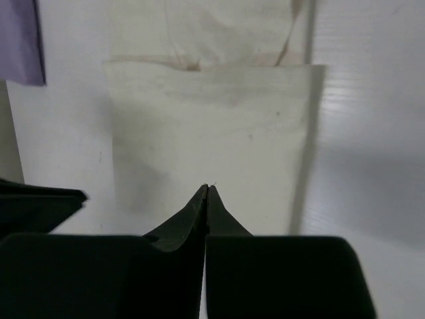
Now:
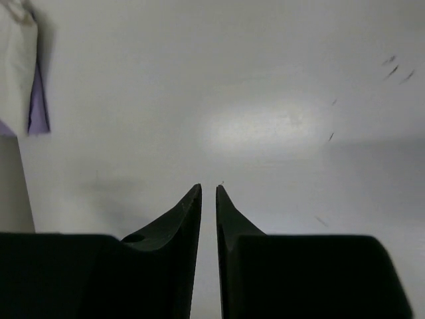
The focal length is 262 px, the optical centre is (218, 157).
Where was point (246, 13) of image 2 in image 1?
out of view
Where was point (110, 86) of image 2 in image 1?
[128, 44]
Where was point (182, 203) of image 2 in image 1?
on the gripper
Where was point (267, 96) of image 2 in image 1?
[384, 144]
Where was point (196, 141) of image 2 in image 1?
[244, 164]
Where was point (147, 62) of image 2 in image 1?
[191, 26]
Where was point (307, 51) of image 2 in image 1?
out of view
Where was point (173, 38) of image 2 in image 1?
out of view
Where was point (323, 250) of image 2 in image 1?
on the gripper
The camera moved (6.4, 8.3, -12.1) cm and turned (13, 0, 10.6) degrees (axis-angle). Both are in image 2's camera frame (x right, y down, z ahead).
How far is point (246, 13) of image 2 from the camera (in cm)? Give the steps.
Same point in image 1: out of view, so can't triangulate
Depth by eye ≈ 30.8 cm
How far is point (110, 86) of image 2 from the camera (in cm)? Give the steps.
Same point in image 1: (128, 44)
Lens distortion: small
Corrected for the turn = (128, 44) rotated by (-13, 0, -10.6) degrees = (121, 126)
Shift in y = 126 - 86 = 40 px
Pixels from centre = 126 - 157 = -31 px
Depth = (focal length * move down - pixels from centre * move ahead) / shift = (262 * 8.3 - (-31) * (-12.1)) / 40 = (2174.6 - 375.1) / 40 = 1799.5 / 40 = 45.0 cm
